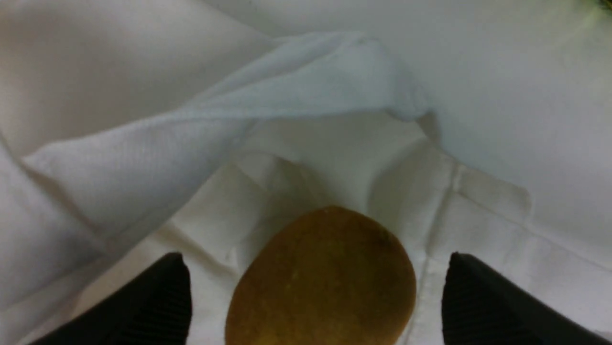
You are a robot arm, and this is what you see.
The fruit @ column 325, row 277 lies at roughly six inches from the camera.
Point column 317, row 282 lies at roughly six inches from the camera.
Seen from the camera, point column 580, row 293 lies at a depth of seven inches.
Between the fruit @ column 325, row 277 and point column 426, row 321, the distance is three inches.
